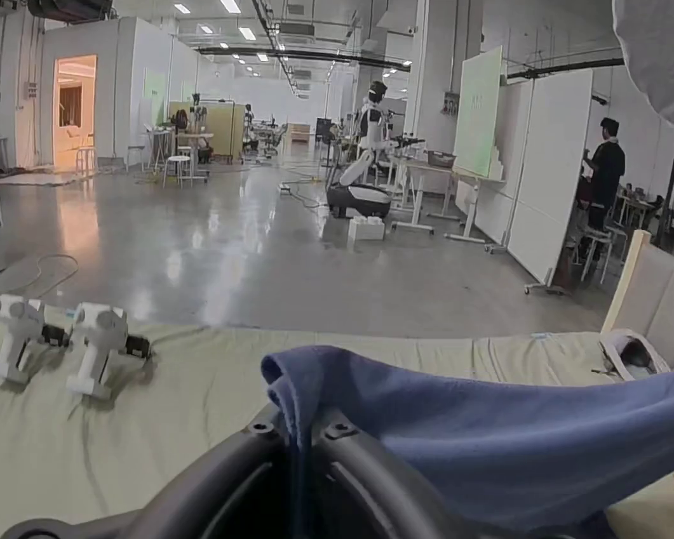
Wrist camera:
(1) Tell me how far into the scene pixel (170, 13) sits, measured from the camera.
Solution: 5.41 m
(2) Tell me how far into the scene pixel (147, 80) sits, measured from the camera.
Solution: 5.42 m
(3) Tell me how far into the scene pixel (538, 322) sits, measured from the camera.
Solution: 2.20 m
